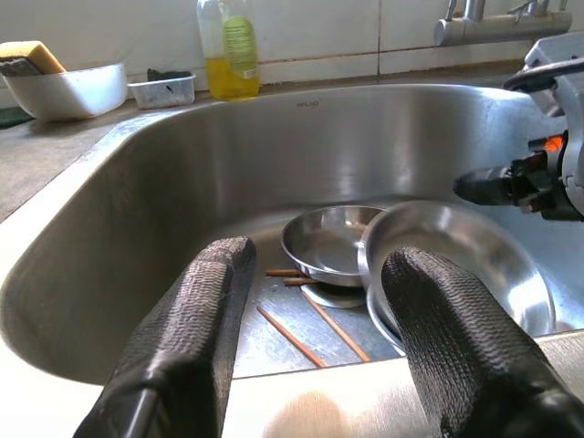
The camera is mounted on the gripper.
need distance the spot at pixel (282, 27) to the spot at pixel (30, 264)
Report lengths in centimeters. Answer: Around 45.9 cm.
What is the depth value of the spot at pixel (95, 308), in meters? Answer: It's 0.230 m away.
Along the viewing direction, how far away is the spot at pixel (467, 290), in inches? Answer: Close to 2.8 in.
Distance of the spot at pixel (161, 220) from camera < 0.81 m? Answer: yes
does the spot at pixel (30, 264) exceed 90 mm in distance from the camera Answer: yes
